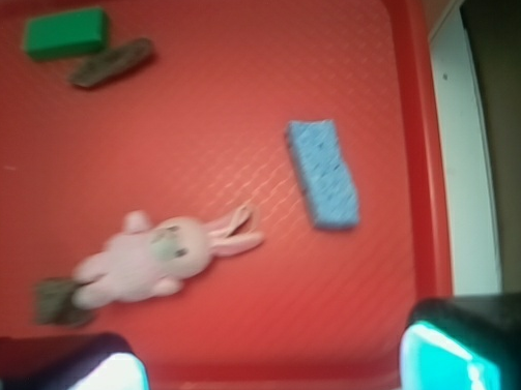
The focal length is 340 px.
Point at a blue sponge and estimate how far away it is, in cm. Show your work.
Location: (322, 172)
Edges: (307, 122), (340, 228)
Apparent size = √((340 − 307)² + (228 − 122)²) = 111 px
True size ≈ 6.5 cm
Depth = focal length × true size / apparent size = 340 × 6.5 / 111 = 19.9 cm
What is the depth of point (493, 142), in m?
0.217
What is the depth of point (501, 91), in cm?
20.4
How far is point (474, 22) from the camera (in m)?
0.216
